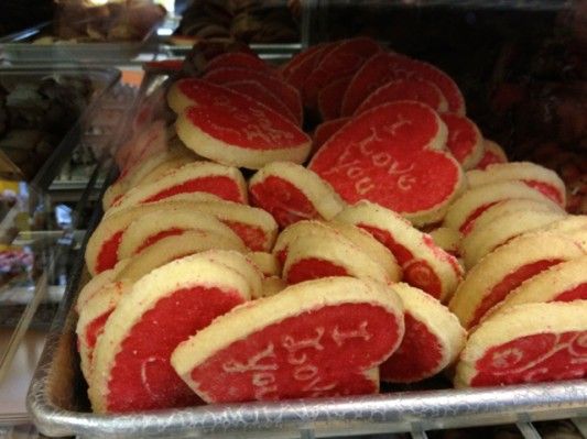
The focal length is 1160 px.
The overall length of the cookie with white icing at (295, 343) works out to 8.8 centimeters.
